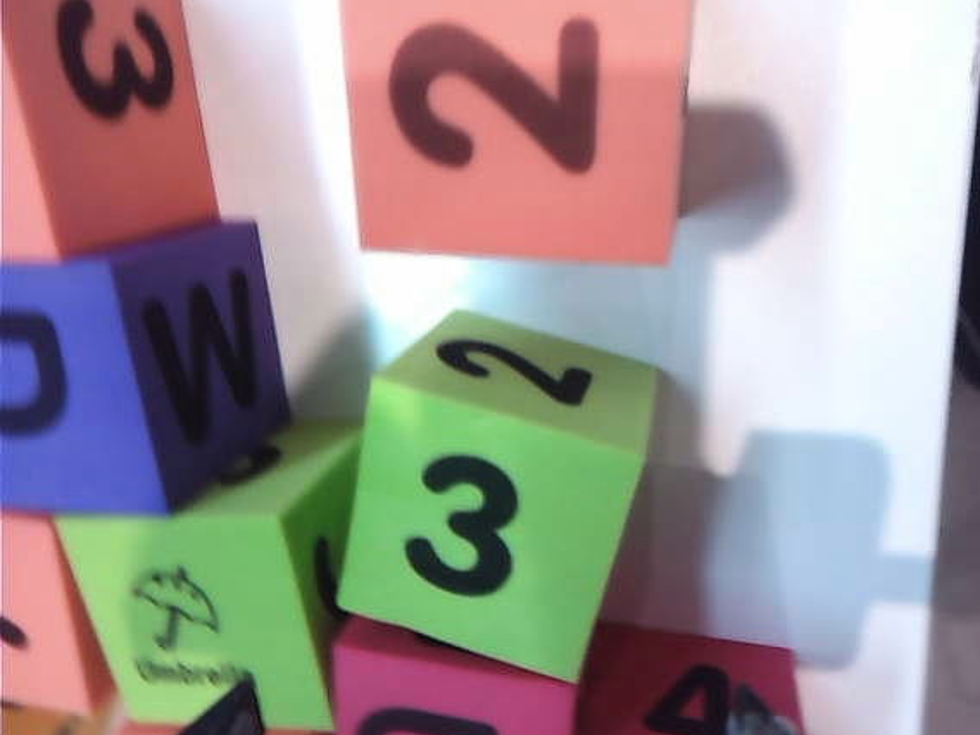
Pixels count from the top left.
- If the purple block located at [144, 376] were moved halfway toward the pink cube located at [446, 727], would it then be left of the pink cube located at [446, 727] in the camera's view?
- Yes.
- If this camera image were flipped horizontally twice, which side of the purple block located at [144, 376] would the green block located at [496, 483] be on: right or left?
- Right.
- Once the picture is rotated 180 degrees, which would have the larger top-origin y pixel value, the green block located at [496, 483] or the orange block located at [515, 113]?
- The orange block.
